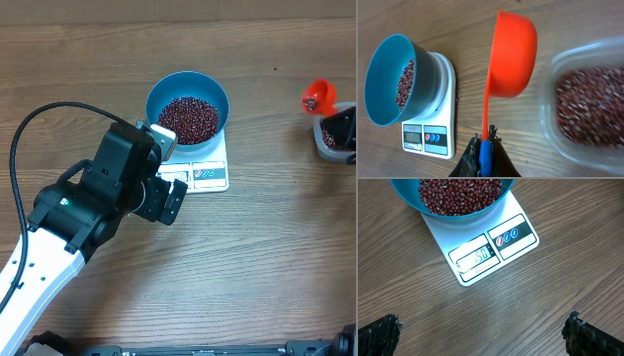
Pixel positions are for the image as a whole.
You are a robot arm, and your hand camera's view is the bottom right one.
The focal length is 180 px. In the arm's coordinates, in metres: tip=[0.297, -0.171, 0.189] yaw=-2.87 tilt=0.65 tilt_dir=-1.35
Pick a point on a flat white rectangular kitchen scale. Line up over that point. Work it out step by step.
Flat white rectangular kitchen scale: pixel (519, 214)
Spot straight below the gripper: (478, 306)
Gap right in the picture ~ 0.065 m
Gap up in the picture ~ 0.154 m
Picture right, in the arm's axes = (cos(yaw), sin(yaw)) = (cos(-2.87), sin(-2.87)) = (-0.963, -0.268)
Picture up, in the arm's axes = (-sin(yaw), cos(yaw)) = (0.268, -0.963)
Move = gap right * picture right + gap up * picture up = 0.065 * (-0.963, -0.268) + 0.154 * (0.268, -0.963) = (-0.021, -0.166) m
Goal = tip + move = (0.297, -0.171) + (-0.021, -0.166) = (0.276, -0.337) m
Distance to move = sqrt((-0.021)**2 + (-0.166)**2) = 0.167 m
Lined up to begin with (within 0.02 m)? 0.167 >= 0.02, so no
